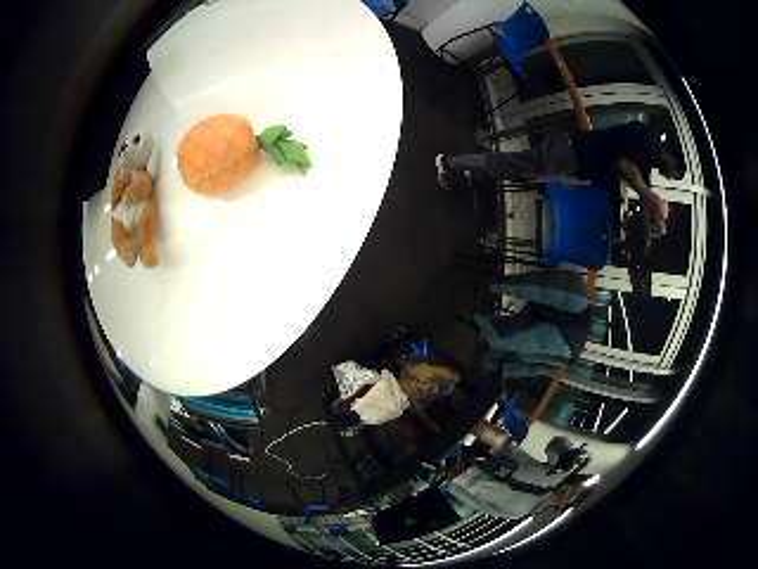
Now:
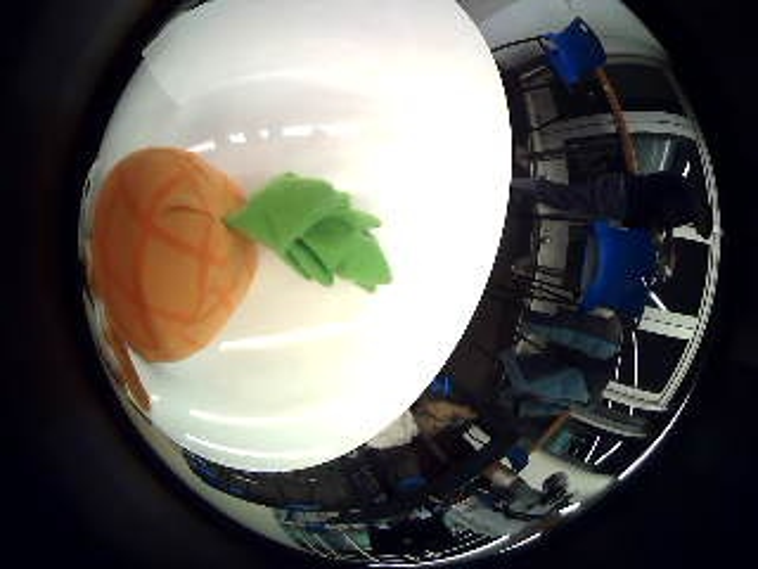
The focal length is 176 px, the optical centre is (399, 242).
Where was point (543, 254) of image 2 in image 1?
[512, 227]
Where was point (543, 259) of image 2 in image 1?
[512, 232]
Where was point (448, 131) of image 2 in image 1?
[348, 109]
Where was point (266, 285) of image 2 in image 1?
[257, 179]
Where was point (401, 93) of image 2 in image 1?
[321, 95]
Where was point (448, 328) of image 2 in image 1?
[357, 215]
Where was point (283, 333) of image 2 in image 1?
[261, 203]
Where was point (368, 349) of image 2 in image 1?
[304, 217]
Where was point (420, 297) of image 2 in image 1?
[333, 190]
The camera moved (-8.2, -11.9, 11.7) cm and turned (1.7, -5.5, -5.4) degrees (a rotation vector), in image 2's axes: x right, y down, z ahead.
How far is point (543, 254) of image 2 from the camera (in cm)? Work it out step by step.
Match in image 1: (512, 227)
Lens distortion: too large to triangulate
Depth ≈ 172.2 cm
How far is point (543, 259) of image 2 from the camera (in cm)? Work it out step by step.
Match in image 1: (512, 232)
Lens distortion: too large to triangulate
Depth ≈ 172.8 cm
